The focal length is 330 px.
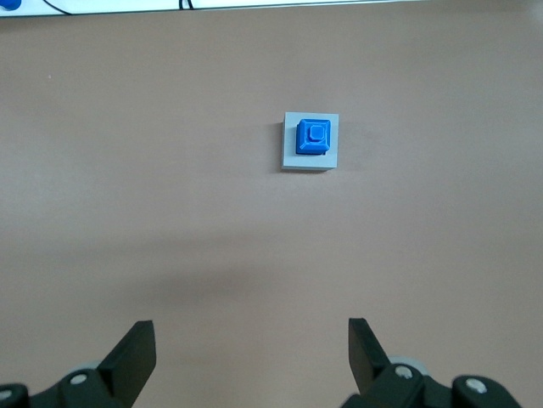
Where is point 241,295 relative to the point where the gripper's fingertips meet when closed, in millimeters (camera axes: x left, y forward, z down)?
(56, 481, 123)

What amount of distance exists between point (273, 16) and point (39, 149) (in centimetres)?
50.9

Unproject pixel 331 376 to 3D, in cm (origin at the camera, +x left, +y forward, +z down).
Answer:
(-11.2, 64.9, 34.3)

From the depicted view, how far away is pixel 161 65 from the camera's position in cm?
61.2

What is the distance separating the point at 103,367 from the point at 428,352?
703mm

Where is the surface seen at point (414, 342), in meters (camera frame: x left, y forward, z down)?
(-0.280, 0.652, 0.276)

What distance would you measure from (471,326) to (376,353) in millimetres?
685

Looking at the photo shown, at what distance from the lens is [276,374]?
0.65 m

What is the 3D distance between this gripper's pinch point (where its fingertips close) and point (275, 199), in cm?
48.0

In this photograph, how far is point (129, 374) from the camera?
11.7cm

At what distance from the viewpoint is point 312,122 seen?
51.8cm

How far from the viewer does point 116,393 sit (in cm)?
11.0

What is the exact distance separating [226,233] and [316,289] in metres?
0.20

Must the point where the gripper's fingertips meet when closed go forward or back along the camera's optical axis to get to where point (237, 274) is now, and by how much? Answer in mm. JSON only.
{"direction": "forward", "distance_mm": 479}

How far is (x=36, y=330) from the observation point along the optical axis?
2.054ft

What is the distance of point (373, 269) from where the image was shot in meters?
0.64

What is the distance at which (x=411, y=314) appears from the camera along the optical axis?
2.130ft

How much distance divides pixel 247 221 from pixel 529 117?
1.947ft

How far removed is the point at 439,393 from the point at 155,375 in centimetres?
67.4

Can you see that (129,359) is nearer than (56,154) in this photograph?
Yes

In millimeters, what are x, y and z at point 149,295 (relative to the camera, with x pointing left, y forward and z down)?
(243, 630, 176)

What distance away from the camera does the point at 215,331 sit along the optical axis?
0.64 metres

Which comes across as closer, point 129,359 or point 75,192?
point 129,359

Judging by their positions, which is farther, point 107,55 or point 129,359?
point 107,55

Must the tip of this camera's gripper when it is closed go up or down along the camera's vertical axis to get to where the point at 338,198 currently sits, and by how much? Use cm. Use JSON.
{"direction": "up", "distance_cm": 6.5}
